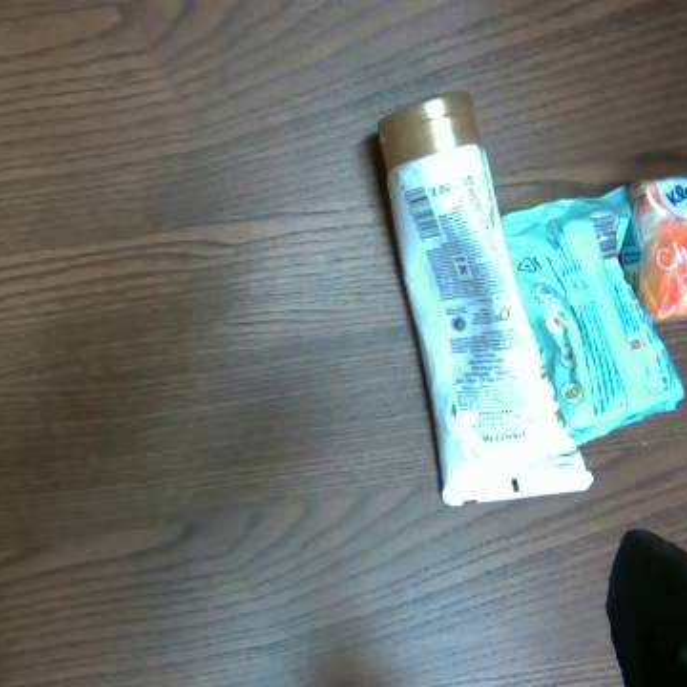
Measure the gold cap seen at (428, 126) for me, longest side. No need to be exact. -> 44 millimeters
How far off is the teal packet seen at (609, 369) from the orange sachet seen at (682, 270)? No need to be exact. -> 61 millimeters
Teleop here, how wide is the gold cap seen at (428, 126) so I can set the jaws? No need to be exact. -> 24 millimeters
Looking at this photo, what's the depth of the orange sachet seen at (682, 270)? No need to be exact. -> 312 millimeters
